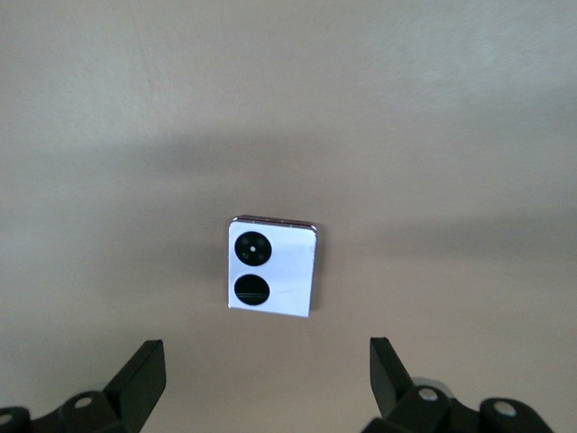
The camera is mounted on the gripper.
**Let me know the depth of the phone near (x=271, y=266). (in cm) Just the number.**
29.3

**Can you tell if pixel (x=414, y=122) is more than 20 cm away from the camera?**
yes

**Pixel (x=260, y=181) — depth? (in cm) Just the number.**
28.9

